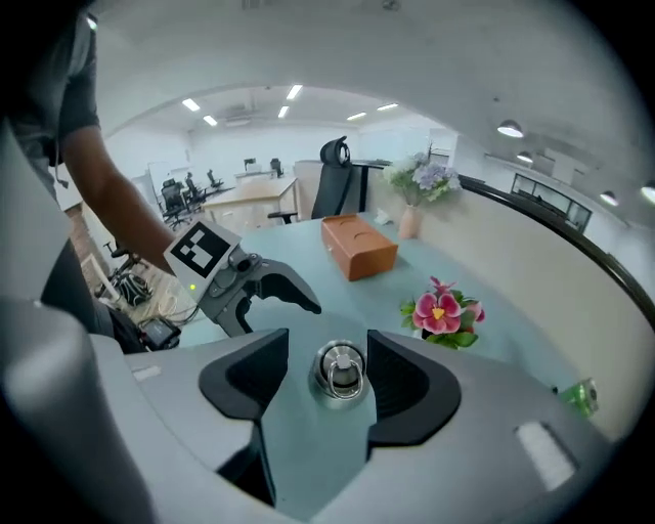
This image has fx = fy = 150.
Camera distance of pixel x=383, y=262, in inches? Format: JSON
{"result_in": 15.8}
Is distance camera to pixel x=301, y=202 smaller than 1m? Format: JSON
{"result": false}
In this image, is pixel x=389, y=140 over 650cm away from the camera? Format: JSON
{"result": false}
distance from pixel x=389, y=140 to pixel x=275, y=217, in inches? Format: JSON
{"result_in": 208.1}
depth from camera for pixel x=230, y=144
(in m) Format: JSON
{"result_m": 4.199}
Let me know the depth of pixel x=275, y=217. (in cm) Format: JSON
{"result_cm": 118.0}
